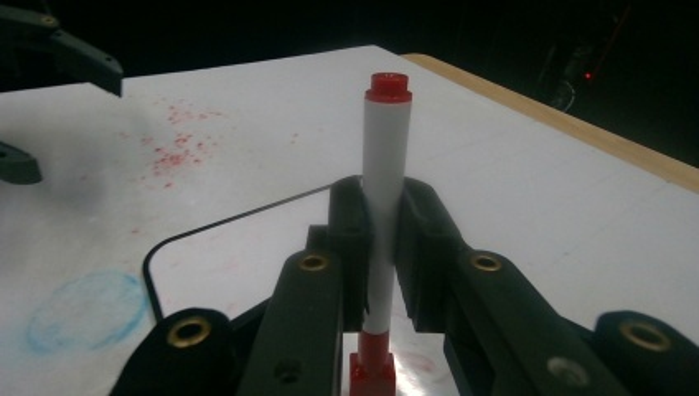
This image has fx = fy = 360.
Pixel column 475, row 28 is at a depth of 129.1 cm.
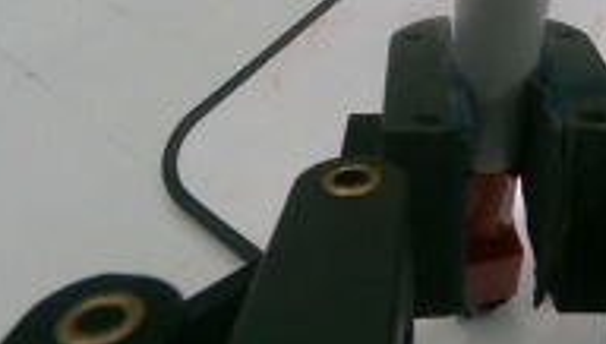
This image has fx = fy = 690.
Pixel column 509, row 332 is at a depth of 12.3 cm.
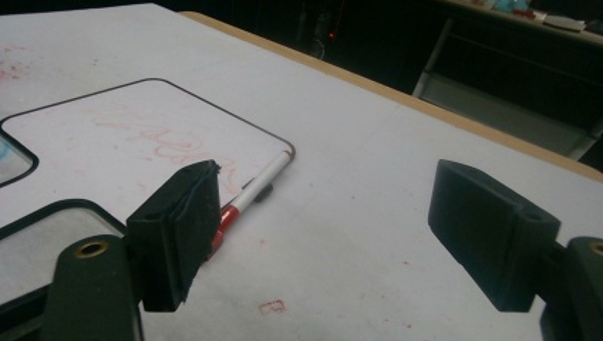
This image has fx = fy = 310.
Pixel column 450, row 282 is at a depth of 21.1 cm.
